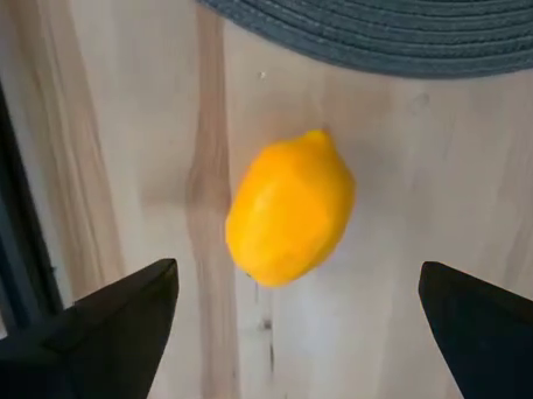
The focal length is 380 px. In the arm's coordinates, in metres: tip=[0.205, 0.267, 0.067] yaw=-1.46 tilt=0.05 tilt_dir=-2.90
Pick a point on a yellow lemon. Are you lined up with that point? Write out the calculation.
Yellow lemon: pixel (290, 208)
Going straight down, the gripper lands at: (299, 224)
Gap right in the image ≈ -0.003 m
Gap up in the image ≈ 0.006 m
Image right, in the arm's axes = (cos(yaw), sin(yaw)) = (cos(-1.46), sin(-1.46)) = (0.111, -0.994)
Image up, in the arm's axes = (-sin(yaw), cos(yaw)) = (0.994, 0.111)
Move = gap right × image right + gap up × image up = -0.003 × (0.111, -0.994) + 0.006 × (0.994, 0.111) = (0.006, 0.004) m
Target = tip + move = (0.205, 0.267) + (0.006, 0.004) = (0.211, 0.271) m
Length of the move = √(0.006² + 0.004²) = 0.007 m
Lined up (within 0.02 m)? 0.007 < 0.02, so yes
